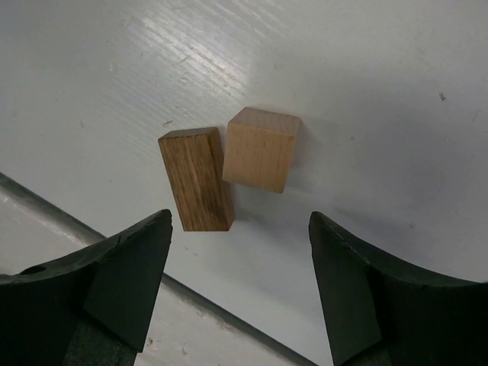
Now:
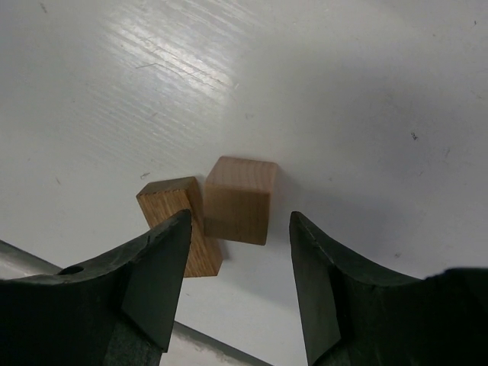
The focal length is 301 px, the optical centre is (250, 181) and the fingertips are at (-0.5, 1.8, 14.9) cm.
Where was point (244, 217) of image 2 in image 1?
[265, 161]
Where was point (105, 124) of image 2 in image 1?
[134, 67]
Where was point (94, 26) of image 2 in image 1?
out of view
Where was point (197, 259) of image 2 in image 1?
[211, 211]
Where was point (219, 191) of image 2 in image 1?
[242, 132]
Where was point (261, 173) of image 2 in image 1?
[285, 122]
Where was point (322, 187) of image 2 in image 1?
[344, 145]
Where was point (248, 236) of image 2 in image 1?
[267, 182]
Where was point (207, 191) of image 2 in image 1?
[231, 131]
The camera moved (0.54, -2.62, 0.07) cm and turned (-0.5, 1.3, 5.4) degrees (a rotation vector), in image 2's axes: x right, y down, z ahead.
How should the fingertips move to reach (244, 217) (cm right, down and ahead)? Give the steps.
Match in image 1: (265, 161)
Lens distortion: small
With the camera's turn undone = (265, 161) rotated by (0.5, -1.3, -5.4) degrees = (256, 157)
Disparity in y = 157 − 217 = -60 px
Pixels from centre = 157 − 181 = -24 px
Depth = (focal length × move down − pixels from centre × move ahead) / disparity = (301 × (-2.62) − (-24) × 0.07) / (-60) = (-788.62 − (-1.68)) / (-60) = -786.94 / (-60) = 13.1 cm
Right of the camera = (x − centre x) × depth / focal length = (244 − 250) × 13.1 / 301 = -0.3 cm
Down from the camera = (y − centre y) × depth / focal length = (217 − 181) × 13.1 / 301 = 1.6 cm
Offset = (right, down, depth) − fingertips = (-0.3, 1.6, 13.1) − (-0.5, 1.8, 14.9) = (0.2, -0.2, -1.8) cm
Would the fingertips close on that exact spot? maybe
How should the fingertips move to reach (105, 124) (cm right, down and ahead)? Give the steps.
Match in image 1: (134, 67)
Lens distortion: small
With the camera's turn undone = (134, 67) rotated by (0.5, -1.3, -5.4) degrees = (115, 75)
Disparity in y = 75 − 124 = -49 px
Pixels from centre = 75 − 181 = -106 px
Depth = (focal length × move down − pixels from centre × move ahead) / disparity = (301 × (-2.62) − (-106) × 0.07) / (-49) = (-788.62 − (-7.42)) / (-49) = -781.2 / (-49) = 15.9 cm
Right of the camera = (x − centre x) × depth / focal length = (105 − 250) × 15.9 / 301 = -7.7 cm
Down from the camera = (y − centre y) × depth / focal length = (124 − 181) × 15.9 / 301 = -3.0 cm
Offset = (right, down, depth) − fingertips = (-7.7, -3.0, 15.9) − (-0.5, 1.8, 14.9) = (-7.2, -4.8, 1.0) cm
Would the fingertips close on that exact spot? no
